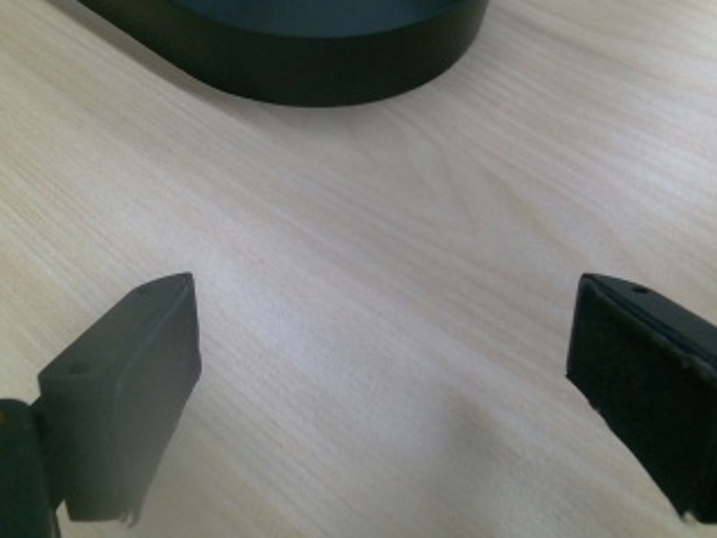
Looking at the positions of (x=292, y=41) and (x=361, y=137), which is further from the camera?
(x=361, y=137)

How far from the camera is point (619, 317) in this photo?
3.28 inches

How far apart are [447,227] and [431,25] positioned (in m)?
0.067

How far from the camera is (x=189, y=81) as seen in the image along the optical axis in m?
0.177

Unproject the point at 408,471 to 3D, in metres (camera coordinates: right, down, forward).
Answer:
(0.013, 0.052, 0.125)

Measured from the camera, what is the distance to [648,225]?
0.165 meters

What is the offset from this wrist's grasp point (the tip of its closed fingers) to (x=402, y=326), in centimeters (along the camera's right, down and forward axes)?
(0.8, 1.0, 2.9)

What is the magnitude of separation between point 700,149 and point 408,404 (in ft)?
0.479

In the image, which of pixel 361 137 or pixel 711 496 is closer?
pixel 711 496

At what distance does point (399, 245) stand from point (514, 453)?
0.067 meters

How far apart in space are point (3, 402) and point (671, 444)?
94 mm

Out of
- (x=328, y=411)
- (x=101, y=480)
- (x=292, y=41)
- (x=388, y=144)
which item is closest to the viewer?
(x=101, y=480)

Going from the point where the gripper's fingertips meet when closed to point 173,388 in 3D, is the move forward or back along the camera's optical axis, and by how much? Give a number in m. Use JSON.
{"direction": "back", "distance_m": 0.029}

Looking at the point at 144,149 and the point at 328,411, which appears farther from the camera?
the point at 144,149

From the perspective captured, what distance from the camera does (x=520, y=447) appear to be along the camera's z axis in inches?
5.11

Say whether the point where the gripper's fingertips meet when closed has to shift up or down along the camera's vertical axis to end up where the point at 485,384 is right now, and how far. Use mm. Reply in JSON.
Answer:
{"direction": "down", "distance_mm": 26}

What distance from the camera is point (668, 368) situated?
0.241 ft

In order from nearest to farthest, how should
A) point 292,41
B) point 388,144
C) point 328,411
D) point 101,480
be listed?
point 101,480 < point 328,411 < point 292,41 < point 388,144

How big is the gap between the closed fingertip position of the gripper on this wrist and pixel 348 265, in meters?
0.038

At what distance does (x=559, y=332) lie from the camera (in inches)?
5.71

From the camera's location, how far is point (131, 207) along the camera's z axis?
151 millimetres

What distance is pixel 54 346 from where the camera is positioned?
0.130m

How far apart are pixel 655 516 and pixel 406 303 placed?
8.3 cm

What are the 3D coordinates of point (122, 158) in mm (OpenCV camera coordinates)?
(-79, -37, 159)

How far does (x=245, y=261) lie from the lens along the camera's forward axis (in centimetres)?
14.7

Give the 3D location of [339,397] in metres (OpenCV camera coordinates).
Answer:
(-0.005, 0.035, 0.131)

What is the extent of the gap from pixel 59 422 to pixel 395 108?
5.91 inches
